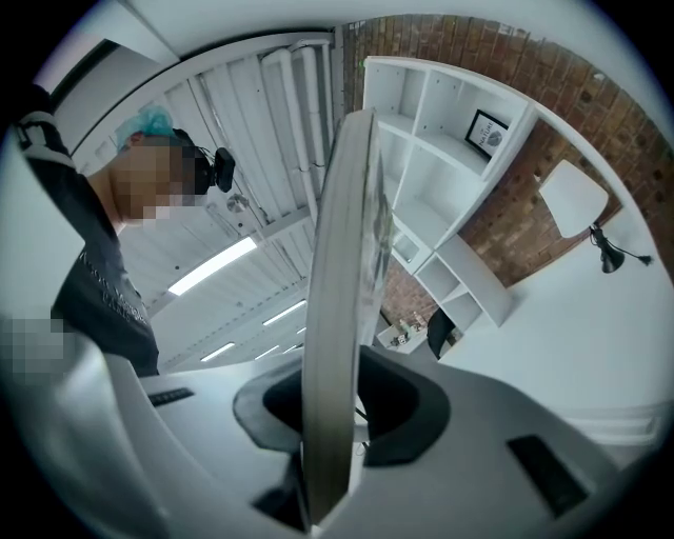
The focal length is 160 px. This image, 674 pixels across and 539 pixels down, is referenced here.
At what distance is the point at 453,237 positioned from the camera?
2.466ft

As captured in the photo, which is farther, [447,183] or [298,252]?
[298,252]

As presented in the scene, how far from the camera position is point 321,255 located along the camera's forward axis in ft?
0.24

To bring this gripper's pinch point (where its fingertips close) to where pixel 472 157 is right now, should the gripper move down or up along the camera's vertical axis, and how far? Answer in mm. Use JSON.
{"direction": "up", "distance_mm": 463}

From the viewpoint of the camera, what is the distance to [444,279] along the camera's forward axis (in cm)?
91.9

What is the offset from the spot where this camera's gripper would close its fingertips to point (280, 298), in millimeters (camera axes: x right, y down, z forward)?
(-1397, 674, 3418)

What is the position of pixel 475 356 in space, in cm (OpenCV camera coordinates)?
(58.6, 38.9, 51.4)

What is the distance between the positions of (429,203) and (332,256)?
101.2 cm

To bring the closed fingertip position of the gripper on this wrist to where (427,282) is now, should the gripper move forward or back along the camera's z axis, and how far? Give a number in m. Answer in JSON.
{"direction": "forward", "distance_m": 0.807}

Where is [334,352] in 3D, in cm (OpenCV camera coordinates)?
(-0.3, 3.8, 6.6)

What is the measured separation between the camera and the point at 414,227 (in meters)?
0.78

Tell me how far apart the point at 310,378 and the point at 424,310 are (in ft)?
5.95

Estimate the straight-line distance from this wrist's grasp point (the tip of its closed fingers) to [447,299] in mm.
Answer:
932

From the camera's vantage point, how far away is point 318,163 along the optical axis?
1.30m

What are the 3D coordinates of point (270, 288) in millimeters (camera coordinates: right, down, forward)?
(-1501, 461, 3180)

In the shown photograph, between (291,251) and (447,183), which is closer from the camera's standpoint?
(447,183)

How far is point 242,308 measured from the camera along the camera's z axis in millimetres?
3128

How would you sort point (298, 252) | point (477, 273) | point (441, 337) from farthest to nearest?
1. point (298, 252)
2. point (441, 337)
3. point (477, 273)

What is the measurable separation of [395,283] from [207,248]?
7.943ft

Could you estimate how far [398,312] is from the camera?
2167 mm

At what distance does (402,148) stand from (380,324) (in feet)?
8.17

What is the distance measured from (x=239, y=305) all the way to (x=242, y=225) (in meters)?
2.02

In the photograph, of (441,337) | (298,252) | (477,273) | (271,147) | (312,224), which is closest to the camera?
(477,273)

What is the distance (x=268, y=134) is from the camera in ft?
3.80

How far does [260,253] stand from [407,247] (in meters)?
2.14

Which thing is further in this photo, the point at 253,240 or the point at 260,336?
the point at 260,336

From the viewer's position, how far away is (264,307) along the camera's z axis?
3.43 meters
